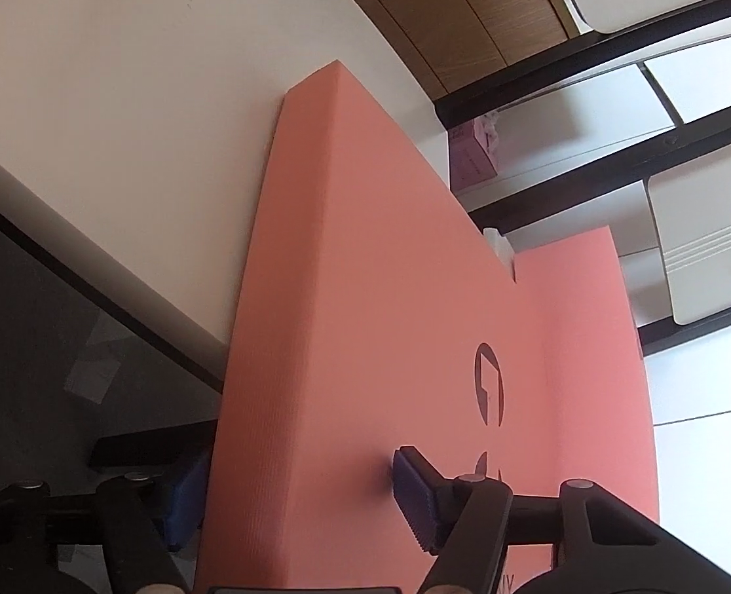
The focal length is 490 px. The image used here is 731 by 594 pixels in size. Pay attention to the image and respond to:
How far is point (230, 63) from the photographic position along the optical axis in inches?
8.26

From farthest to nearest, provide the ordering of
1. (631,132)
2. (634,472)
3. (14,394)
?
(631,132), (14,394), (634,472)

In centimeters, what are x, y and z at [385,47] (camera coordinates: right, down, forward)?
(2.3, -22.3, 39.9)

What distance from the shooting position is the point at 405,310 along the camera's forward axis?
19.8 centimetres

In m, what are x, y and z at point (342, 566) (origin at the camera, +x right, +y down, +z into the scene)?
(-0.005, 0.076, 0.124)

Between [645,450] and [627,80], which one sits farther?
[627,80]

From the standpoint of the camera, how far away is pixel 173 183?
0.16m

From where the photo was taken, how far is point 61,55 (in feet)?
0.43

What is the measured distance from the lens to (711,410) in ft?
1.83

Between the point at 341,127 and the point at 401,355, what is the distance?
0.10 meters

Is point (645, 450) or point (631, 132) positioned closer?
point (645, 450)

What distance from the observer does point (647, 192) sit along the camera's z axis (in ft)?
1.59

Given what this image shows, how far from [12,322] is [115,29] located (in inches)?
27.96

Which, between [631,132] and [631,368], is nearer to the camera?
[631,368]

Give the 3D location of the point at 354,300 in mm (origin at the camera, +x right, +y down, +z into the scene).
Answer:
(-4, 1, 170)

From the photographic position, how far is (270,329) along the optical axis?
15.3 centimetres

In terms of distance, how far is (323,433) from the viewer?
13.5 centimetres

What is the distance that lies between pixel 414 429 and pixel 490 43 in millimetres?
890

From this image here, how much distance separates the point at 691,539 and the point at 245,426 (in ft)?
2.08

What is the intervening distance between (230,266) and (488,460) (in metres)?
0.16

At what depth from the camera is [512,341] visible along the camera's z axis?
318 mm

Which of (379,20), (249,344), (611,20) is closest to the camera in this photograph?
(249,344)

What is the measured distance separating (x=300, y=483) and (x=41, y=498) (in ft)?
0.22
